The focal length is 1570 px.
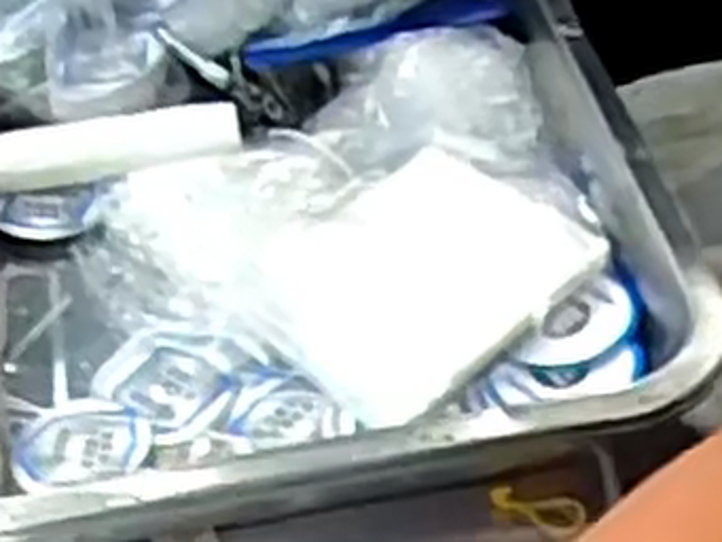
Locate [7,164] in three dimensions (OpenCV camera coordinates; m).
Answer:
(-0.142, -0.044, 0.624)

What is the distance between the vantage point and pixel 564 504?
19.98 inches

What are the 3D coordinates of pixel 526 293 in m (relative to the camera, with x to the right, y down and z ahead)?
(0.054, 0.008, 0.530)

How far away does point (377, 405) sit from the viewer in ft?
1.699

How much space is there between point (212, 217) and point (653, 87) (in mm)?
500

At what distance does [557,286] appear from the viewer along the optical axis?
530mm

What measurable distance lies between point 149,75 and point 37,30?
5.1 centimetres

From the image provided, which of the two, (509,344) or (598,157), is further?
(598,157)

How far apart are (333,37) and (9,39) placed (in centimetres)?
13.7

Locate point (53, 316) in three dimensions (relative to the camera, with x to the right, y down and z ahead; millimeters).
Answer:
(-117, 17, 592)

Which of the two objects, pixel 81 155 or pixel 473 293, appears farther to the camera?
pixel 81 155

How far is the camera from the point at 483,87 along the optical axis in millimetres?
618

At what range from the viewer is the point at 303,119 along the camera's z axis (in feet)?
2.054

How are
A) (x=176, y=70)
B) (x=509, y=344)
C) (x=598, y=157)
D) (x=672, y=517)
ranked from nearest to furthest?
1. (x=672, y=517)
2. (x=509, y=344)
3. (x=598, y=157)
4. (x=176, y=70)

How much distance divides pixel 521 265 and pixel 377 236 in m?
0.054

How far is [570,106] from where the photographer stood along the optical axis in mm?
611

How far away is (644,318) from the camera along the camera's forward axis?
53.5 centimetres

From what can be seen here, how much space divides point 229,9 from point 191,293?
133 millimetres

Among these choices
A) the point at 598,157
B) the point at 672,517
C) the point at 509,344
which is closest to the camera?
the point at 672,517

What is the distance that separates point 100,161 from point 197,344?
0.105m

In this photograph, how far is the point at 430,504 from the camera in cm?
51.8

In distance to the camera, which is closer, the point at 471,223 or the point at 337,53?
the point at 471,223

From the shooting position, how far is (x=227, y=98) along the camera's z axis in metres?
0.654
